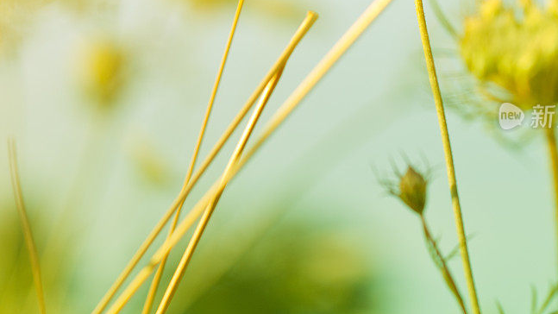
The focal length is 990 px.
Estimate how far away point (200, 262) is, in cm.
55.8
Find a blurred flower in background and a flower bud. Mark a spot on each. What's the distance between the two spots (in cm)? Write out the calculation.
Blurred flower in background: at (103, 71), depth ~ 51.0 cm
Flower bud: at (413, 190), depth ~ 29.3 cm
Offset in the image plane ~ 15.2 cm
Depth offset = 51.0 - 29.3 = 21.7 cm
Distance = sqrt(offset in the image plane**2 + depth offset**2) = sqrt(15.2**2 + 21.7**2) = 26.5 cm
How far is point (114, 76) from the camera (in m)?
0.513
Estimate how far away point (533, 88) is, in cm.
30.4
